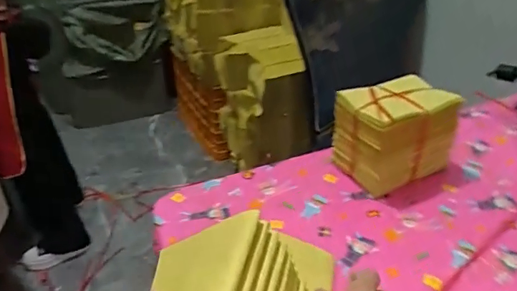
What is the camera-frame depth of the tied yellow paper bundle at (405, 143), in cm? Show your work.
Edge pixels: (332, 133), (455, 133)
Real size parallel to the image plane ≈ 20.3 cm
Apparent size = 455 - 332 = 123 px
Focal length ≈ 450 px
Distance from the camera = focal length · real size / apparent size = 450 · 20.3 / 123 = 74.3 cm
